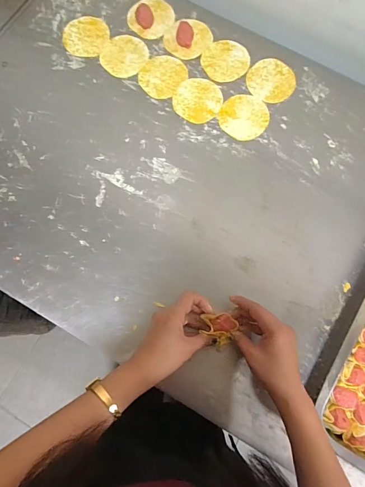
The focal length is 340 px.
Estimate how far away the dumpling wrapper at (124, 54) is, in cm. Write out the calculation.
Edge pixels: (138, 38), (110, 74)
Actual span ≈ 8.2 cm
Span in pixels = √((138 - 110)² + (74 - 38)²) = 46 px
Distance from the camera = focal length × actual span / span in pixels = 340 × 8.2 / 46 = 60.6 cm
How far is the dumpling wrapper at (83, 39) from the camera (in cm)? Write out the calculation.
Edge pixels: (62, 37), (110, 37)
Actual span ≈ 8.6 cm
Span in pixels = 110 - 62 = 48 px
Distance from the camera = focal length × actual span / span in pixels = 340 × 8.6 / 48 = 60.9 cm
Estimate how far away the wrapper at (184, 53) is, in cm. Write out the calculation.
Edge pixels: (202, 22), (172, 55)
Actual span ≈ 7.9 cm
Span in pixels = √((202 - 172)² + (55 - 22)²) = 45 px
Distance from the camera = focal length × actual span / span in pixels = 340 × 7.9 / 45 = 59.7 cm
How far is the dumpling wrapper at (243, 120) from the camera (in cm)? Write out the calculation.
Edge pixels: (217, 117), (269, 117)
Actual span ≈ 9.0 cm
Span in pixels = 269 - 217 = 52 px
Distance from the camera = focal length × actual span / span in pixels = 340 × 9.0 / 52 = 58.8 cm
